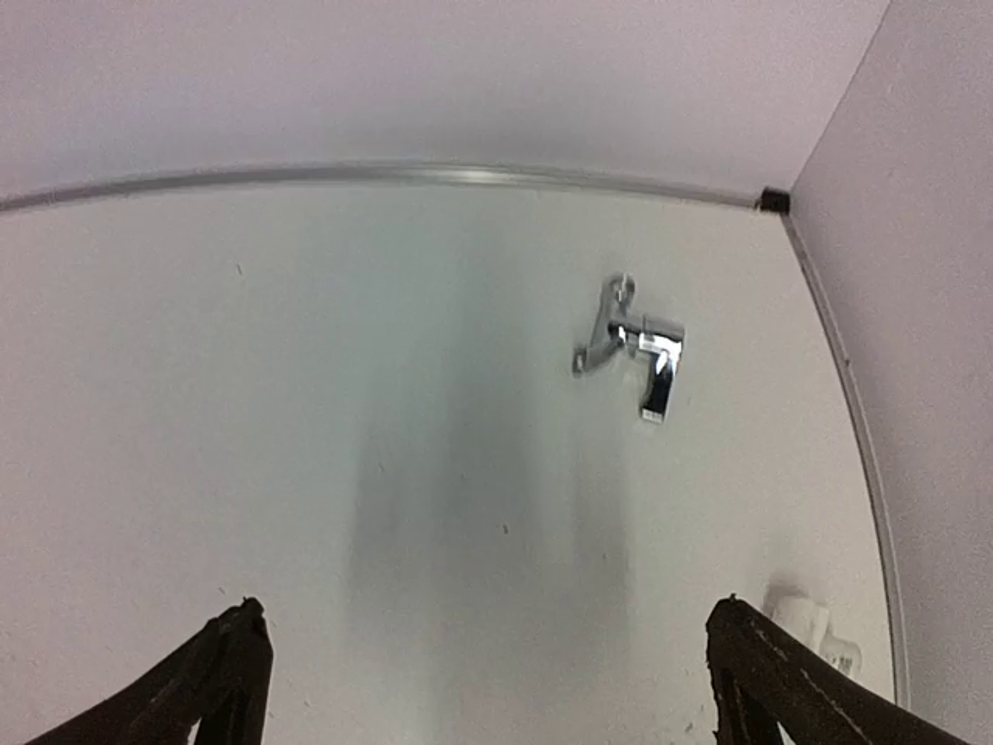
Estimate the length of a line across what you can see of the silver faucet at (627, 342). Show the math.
Physical size ≈ 6.1 cm
Opposite edges: (594, 328), (677, 364)
Size in pixels = √((677 - 594)² + (364 - 328)²) = 90 px
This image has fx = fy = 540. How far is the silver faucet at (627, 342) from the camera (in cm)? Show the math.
Distance = focal length · physical size / size in pixels = 540 · 6.1 / 90 = 36.6 cm
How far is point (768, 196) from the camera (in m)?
0.474
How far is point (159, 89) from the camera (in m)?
0.375
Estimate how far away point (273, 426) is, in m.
0.314
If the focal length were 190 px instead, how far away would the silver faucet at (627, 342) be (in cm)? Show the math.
Distance = focal length · physical size / size in pixels = 190 · 6.1 / 90 = 12.9 cm
